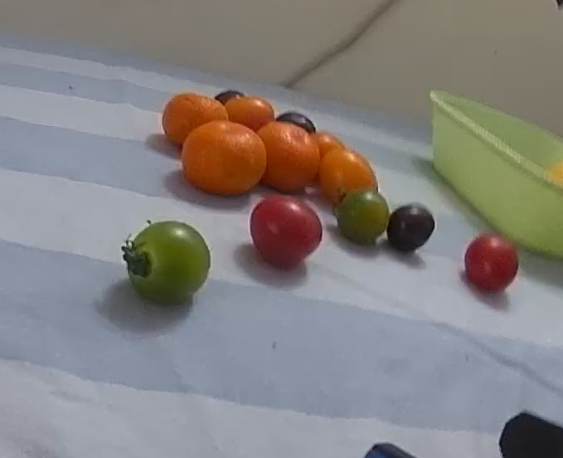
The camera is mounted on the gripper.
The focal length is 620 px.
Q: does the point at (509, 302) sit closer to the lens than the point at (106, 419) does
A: No
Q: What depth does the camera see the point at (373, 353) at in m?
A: 0.232 metres
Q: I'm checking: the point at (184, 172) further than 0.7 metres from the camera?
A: No
